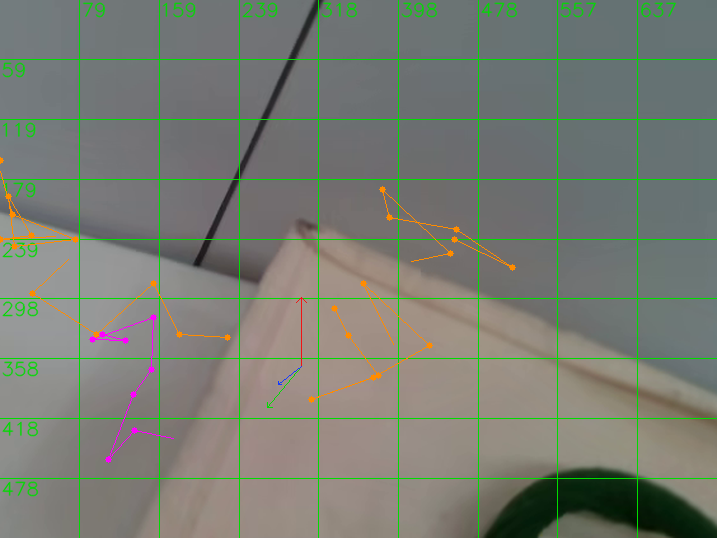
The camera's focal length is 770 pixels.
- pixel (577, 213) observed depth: 0.328 m.
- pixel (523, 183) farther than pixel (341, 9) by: 0.049 m.
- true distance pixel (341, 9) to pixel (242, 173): 0.075 m.
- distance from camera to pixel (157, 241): 0.322 m.
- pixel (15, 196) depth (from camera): 0.308 m.
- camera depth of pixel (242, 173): 0.305 m.
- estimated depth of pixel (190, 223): 0.317 m.
